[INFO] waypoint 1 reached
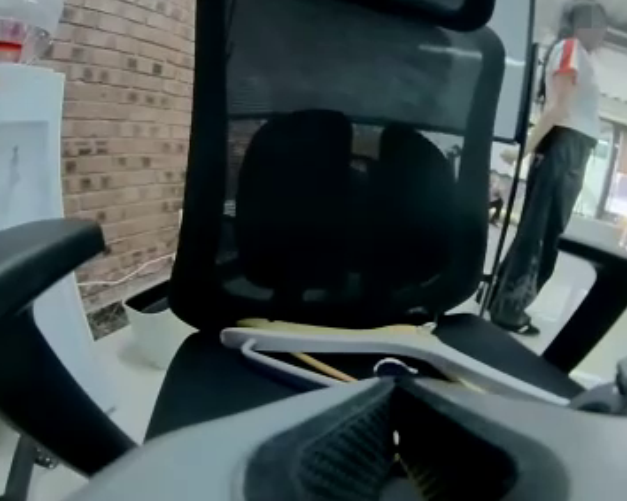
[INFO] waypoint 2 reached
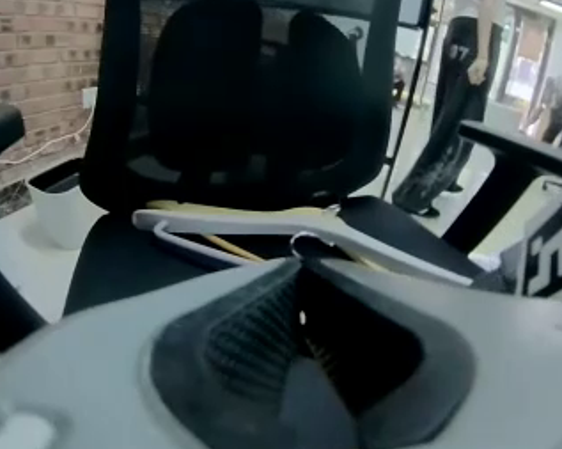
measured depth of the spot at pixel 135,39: 0.232 m
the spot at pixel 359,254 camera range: 0.351 m
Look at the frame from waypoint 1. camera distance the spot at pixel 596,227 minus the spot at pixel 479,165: 2.089 m
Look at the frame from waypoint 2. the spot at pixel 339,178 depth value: 0.462 m
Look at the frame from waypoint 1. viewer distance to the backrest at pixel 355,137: 0.334 m
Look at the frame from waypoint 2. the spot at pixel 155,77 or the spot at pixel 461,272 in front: The spot at pixel 155,77
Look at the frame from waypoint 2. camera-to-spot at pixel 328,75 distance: 0.349 m
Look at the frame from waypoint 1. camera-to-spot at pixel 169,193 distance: 1.065 m
